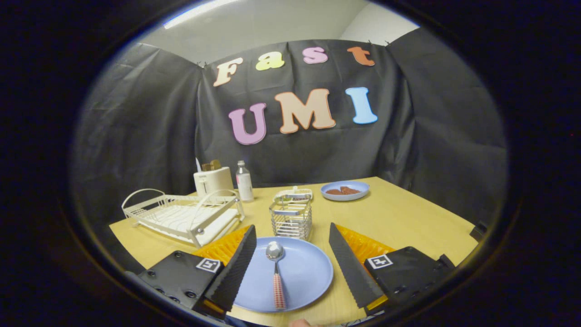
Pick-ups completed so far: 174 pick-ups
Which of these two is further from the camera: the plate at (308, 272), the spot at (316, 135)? the spot at (316, 135)
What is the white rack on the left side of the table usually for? A rack like that is usually for holding dishes while they drain and dry.
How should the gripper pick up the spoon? Close the jaws gently around its patterned handle and lift it straight up off the plate.
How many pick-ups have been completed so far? 174 pick-ups
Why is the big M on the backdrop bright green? The M isn't green; it's a tan or peach colour.
